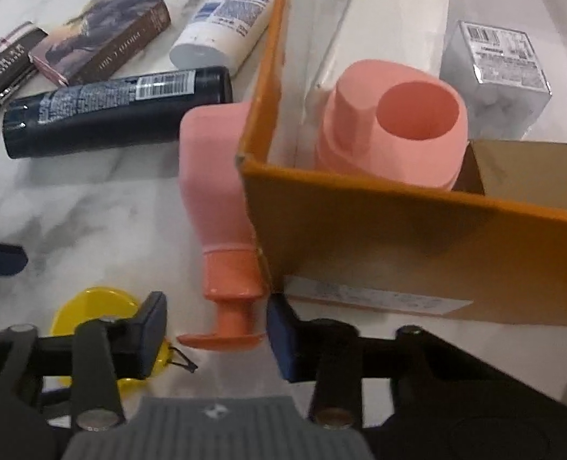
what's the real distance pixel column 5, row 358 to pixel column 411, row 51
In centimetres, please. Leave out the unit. 22.0
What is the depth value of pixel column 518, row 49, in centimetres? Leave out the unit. 17.2
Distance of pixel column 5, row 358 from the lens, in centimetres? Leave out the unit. 7.2
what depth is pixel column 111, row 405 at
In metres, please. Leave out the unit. 0.059
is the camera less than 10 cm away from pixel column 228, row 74 no
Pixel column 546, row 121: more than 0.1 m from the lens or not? yes
